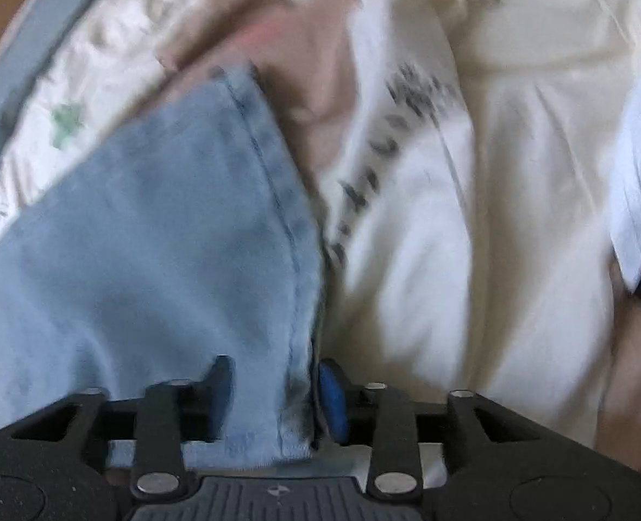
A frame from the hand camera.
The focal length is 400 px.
### Find the distance between the spot at (324, 94) and the spot at (271, 129). Use metres.
0.031 m

### Find the distance between the spot at (388, 12) and the spot at (536, 472). Use metres.
0.168 m

### Find the distance between the spot at (426, 292) and the spot at (195, 125). Use metres.
0.148 m

### Compute the depth difference, the spot at (195, 125) minus the spot at (388, 12). Use metres.
0.060 m

### Camera distance of the spot at (388, 122)? Use metres.
0.160 m

### Estimate the distance between the camera and the spot at (536, 472). Use metres.
0.056 m

### The spot at (426, 292) further away than the spot at (271, 129)? (yes/no)
No

